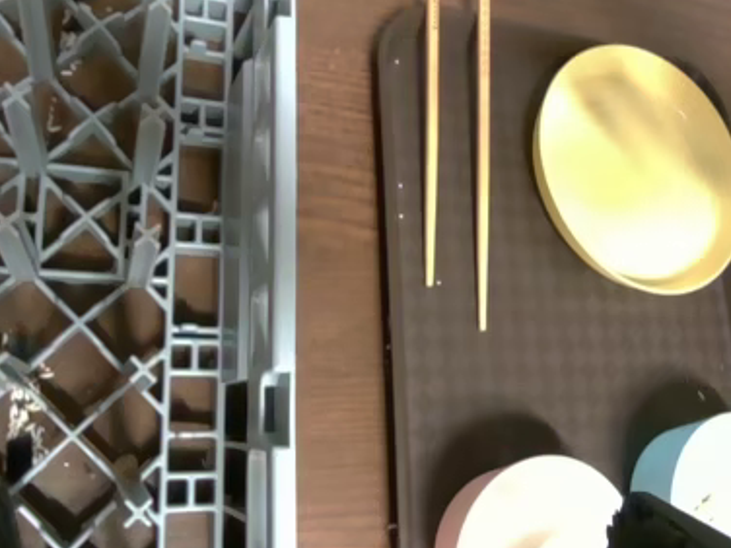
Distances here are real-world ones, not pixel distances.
Pixel column 500, row 150 lies at a distance from pixel column 459, row 480 of about 22 centimetres.
Pixel column 49, row 28 lies at roughly 28 centimetres from the camera.
The straight-line distance between pixel column 387, row 513 and pixel column 49, row 28 is 30 centimetres.
The straight-line distance between pixel column 467, row 426 and pixel column 508, row 292 is 9 centimetres.
